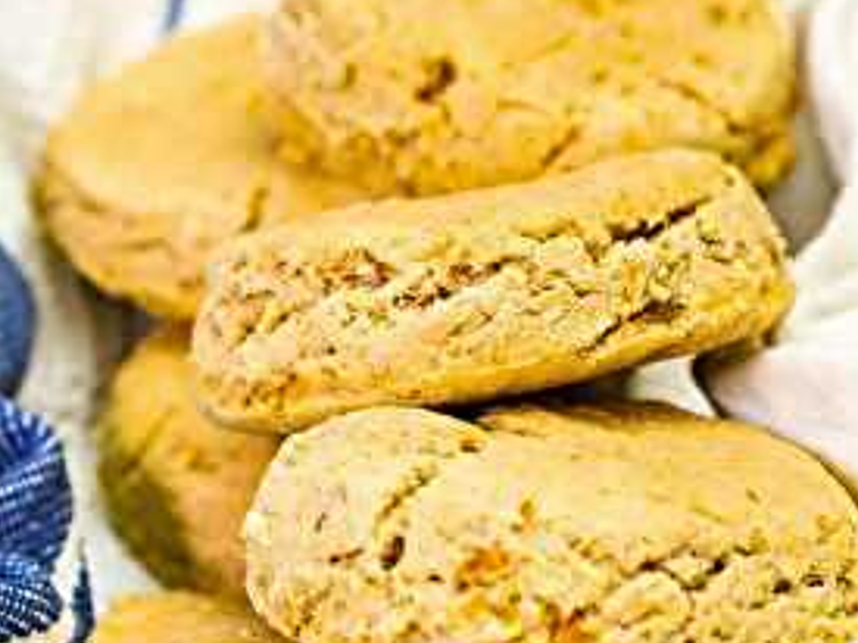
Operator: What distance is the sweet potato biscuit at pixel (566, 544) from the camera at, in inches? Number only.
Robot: 14.6
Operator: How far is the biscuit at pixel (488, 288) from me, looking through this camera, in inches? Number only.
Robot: 15.4
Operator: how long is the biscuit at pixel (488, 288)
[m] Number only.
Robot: 0.062
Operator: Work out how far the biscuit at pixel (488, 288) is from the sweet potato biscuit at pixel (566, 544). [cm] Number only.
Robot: 3.4
